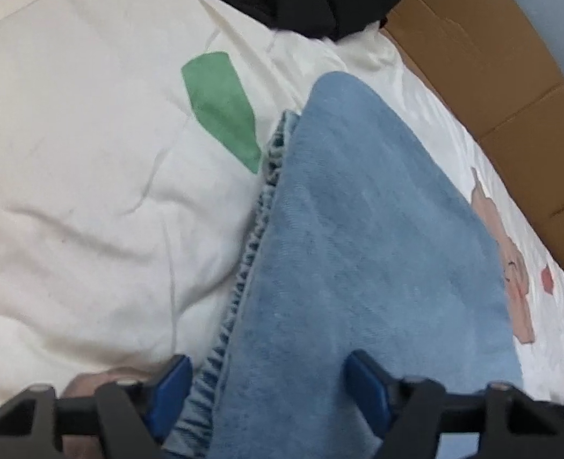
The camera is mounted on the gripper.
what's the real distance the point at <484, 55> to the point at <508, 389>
About 656 mm.
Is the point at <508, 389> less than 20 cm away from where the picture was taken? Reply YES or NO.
YES
